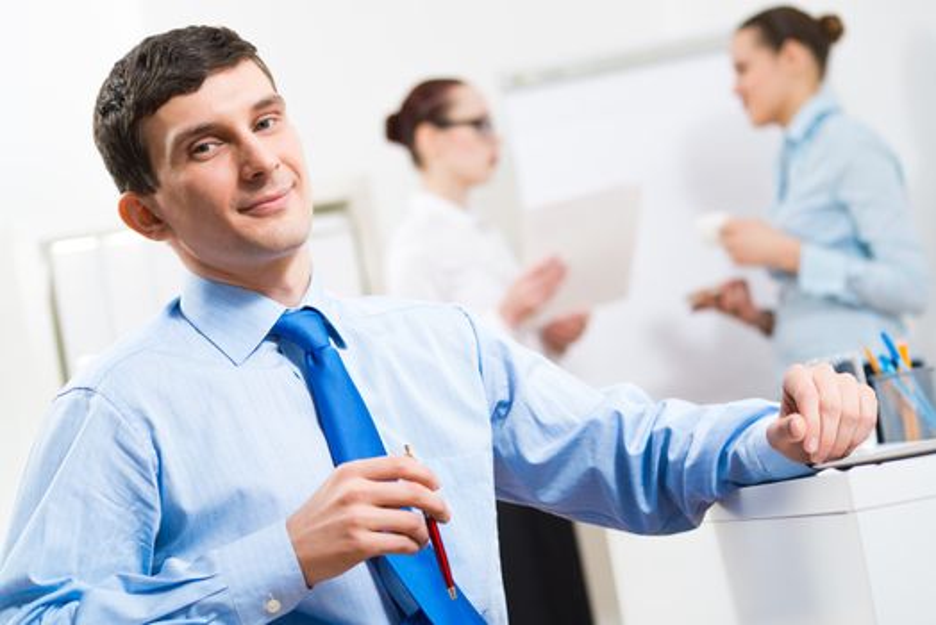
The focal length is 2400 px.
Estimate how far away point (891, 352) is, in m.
2.81
